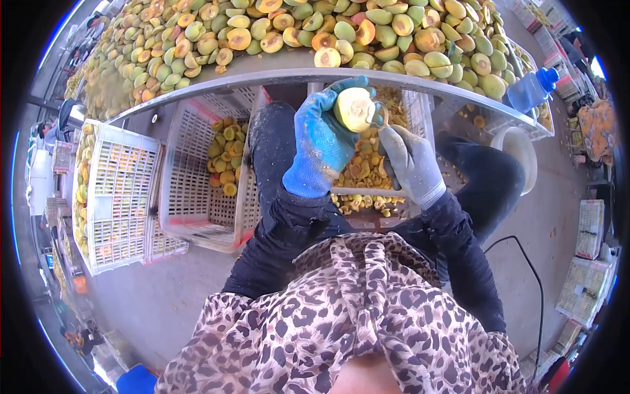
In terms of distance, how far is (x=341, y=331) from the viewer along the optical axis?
0.469 ft

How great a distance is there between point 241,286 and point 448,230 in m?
0.29

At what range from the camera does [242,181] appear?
508 mm

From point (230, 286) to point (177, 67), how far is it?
60.2 centimetres

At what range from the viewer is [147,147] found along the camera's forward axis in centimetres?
49.1

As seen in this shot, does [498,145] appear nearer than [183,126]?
Yes

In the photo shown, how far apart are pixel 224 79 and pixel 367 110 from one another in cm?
34.6

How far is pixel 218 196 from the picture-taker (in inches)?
32.28

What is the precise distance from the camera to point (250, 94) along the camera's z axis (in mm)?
618

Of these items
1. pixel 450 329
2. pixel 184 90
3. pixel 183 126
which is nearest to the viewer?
pixel 450 329

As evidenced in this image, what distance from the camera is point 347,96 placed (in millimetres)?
230

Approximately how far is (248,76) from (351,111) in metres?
0.28

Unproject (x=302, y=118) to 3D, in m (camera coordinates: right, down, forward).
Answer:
(-0.020, -0.086, 0.217)

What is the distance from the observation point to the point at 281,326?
0.15 metres

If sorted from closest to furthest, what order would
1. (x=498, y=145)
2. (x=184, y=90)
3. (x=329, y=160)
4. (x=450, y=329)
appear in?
1. (x=450, y=329)
2. (x=329, y=160)
3. (x=184, y=90)
4. (x=498, y=145)

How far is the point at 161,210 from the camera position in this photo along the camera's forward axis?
53.4 cm

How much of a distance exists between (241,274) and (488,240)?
0.49 metres

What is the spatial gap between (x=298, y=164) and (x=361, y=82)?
0.14 m

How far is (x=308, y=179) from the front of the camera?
0.24 m

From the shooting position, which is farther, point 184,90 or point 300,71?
point 184,90

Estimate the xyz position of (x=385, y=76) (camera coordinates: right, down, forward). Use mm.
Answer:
(129, -230, 332)

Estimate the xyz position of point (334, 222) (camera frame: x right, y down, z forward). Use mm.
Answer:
(31, 58, 416)

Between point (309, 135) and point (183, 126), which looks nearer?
point (309, 135)
